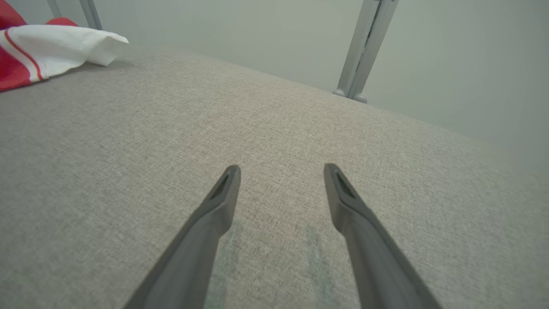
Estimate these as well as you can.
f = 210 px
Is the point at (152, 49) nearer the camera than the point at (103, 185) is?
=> nope
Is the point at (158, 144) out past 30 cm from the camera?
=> nope
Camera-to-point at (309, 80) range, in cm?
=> 64
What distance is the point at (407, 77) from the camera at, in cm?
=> 53
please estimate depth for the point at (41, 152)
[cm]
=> 16
